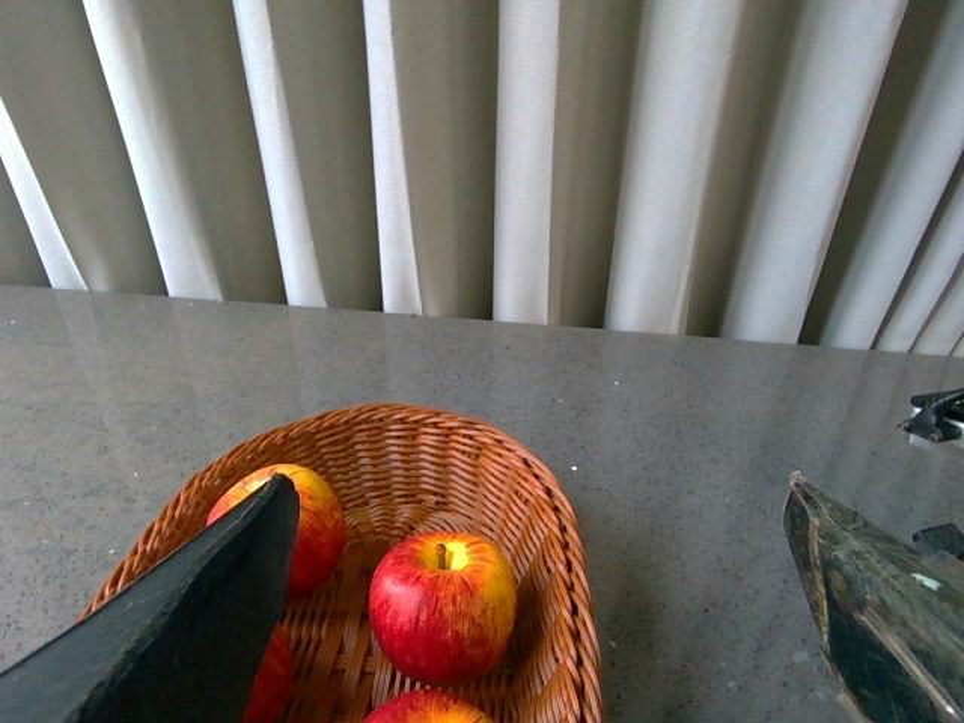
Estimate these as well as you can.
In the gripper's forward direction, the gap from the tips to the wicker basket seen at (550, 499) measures 0.178 m.
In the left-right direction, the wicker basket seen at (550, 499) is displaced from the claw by 0.031 m to the right.
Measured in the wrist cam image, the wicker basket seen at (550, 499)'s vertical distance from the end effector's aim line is 0.162 m down.
